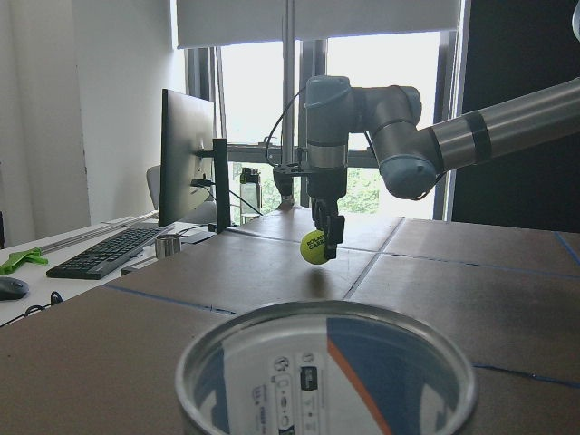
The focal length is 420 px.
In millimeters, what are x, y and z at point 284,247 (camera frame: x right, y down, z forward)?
(-14, 64, 963)

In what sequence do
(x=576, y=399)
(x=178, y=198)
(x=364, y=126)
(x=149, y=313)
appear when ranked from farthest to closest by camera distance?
(x=178, y=198) → (x=364, y=126) → (x=149, y=313) → (x=576, y=399)

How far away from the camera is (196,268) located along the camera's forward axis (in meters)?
0.82

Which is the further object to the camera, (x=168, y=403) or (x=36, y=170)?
(x=36, y=170)

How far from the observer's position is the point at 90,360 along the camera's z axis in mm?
495

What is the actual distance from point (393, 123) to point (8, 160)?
2.30 metres

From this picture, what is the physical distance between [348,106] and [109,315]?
48.1 cm

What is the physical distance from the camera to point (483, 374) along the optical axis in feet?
1.56

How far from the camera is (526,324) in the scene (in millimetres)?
597

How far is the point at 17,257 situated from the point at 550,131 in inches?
48.74

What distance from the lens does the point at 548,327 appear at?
0.59 meters

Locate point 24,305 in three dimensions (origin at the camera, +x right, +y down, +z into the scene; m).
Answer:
(-0.556, 0.179, 0.877)

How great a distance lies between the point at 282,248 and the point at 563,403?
619 mm

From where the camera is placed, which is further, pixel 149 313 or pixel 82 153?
pixel 82 153

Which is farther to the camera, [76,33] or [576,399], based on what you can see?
[76,33]

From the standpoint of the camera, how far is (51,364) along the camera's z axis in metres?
0.49

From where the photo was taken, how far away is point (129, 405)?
418 mm

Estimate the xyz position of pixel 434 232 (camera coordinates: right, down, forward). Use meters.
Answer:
(0.380, 0.033, 1.113)

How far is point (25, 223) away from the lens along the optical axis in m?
2.31

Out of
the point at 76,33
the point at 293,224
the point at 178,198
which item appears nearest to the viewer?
the point at 178,198

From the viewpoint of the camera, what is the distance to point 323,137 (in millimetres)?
691

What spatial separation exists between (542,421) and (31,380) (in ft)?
1.72

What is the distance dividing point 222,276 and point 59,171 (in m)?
1.84
